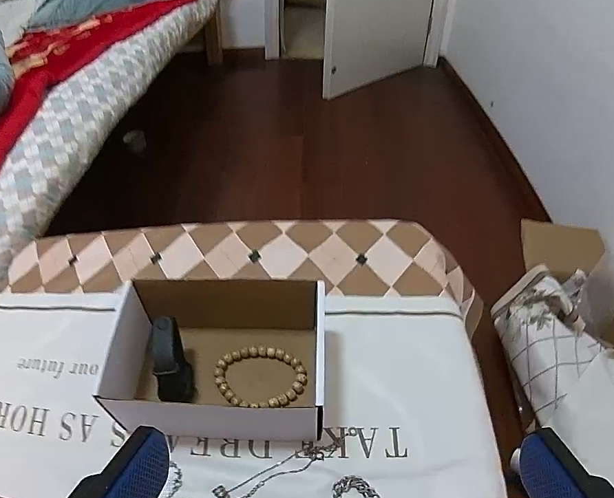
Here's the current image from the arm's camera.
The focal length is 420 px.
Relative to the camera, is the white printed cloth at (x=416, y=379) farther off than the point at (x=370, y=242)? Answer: No.
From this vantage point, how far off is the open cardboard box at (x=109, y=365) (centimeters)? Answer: 31.3
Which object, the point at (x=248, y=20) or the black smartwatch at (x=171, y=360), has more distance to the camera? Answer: point at (x=248, y=20)
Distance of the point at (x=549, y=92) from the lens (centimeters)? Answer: 110.0
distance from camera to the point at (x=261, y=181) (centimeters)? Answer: 135.4
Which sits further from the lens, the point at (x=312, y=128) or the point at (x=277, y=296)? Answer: point at (x=312, y=128)
